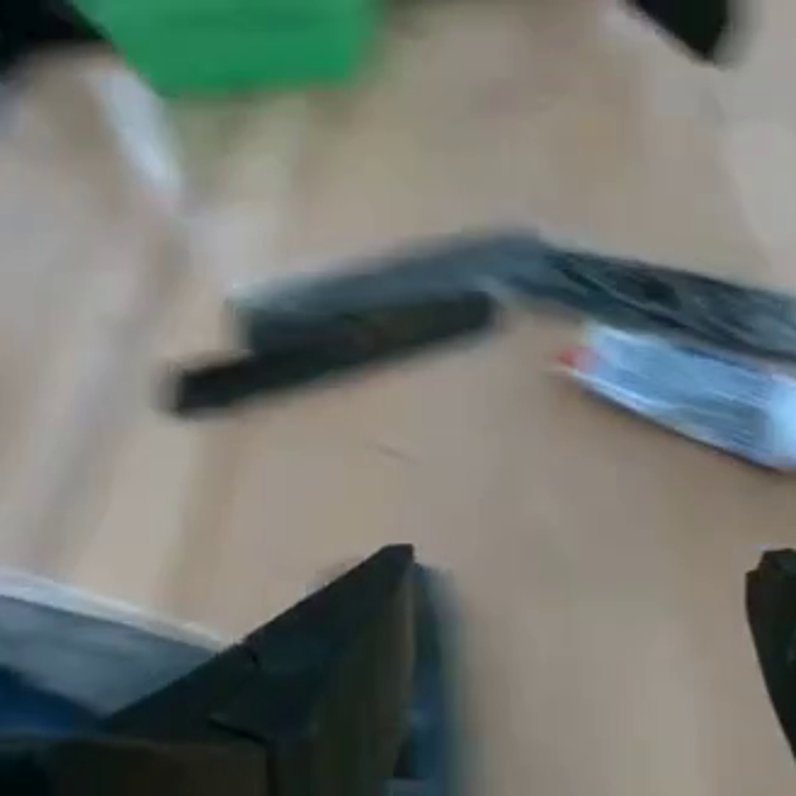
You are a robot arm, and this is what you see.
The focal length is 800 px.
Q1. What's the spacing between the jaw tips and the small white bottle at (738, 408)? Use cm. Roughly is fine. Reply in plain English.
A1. It measures 13 cm.

